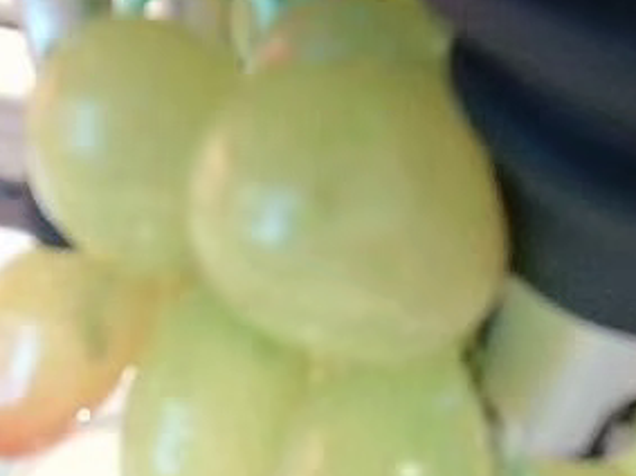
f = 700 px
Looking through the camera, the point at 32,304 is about 10.0 centimeters away.
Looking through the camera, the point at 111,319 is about 9.9 centimeters away.
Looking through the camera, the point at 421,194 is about 6.9 centimeters away.
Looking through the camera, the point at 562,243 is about 6.8 centimeters away.
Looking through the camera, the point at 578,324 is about 7.3 centimeters away.
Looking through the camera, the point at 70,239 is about 9.6 centimeters away.
